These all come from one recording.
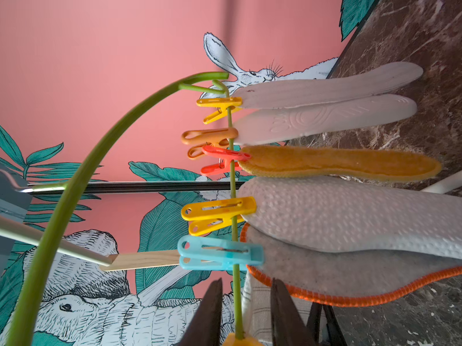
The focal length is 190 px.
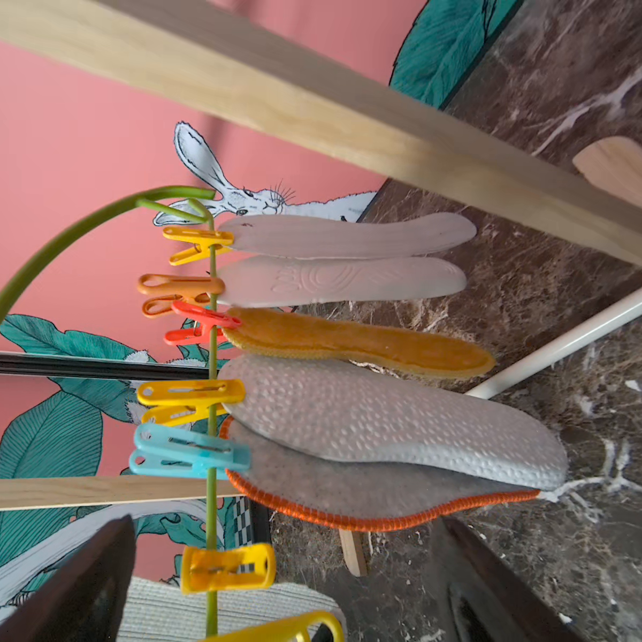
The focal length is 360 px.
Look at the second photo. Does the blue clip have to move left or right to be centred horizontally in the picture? Right.
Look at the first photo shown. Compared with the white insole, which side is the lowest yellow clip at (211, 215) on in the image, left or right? Left.
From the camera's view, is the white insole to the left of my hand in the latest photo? No.
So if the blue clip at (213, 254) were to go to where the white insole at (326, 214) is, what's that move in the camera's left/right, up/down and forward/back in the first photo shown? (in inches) Right by 3.3 inches / up by 0.7 inches / forward by 1.3 inches.
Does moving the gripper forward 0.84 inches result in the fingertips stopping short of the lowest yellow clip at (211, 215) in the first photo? Yes.
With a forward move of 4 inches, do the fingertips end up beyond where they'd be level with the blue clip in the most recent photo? Yes.
